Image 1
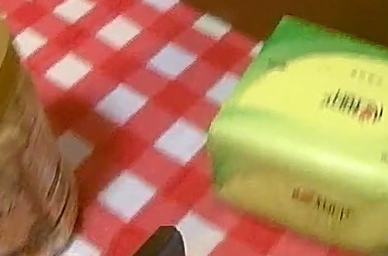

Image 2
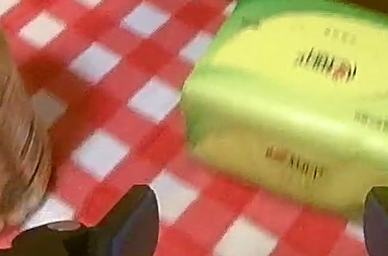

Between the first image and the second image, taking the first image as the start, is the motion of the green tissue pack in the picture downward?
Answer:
No.
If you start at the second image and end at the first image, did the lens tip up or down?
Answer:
Up.
